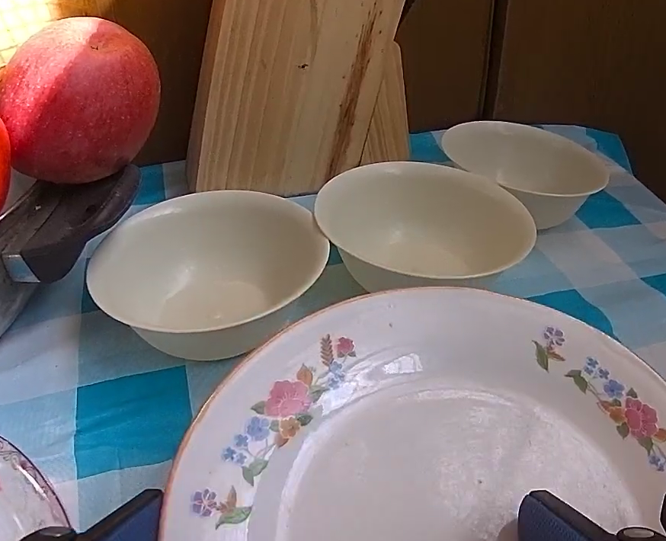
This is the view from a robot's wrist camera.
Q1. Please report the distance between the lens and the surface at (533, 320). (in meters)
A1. 0.181

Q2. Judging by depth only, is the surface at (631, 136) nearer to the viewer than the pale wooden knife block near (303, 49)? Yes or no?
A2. No

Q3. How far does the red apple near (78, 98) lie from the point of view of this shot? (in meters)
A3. 0.227

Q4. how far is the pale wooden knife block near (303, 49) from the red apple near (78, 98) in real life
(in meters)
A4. 0.159

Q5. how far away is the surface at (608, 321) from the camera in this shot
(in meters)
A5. 0.293

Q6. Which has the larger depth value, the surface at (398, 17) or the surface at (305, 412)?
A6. surface at (398, 17)

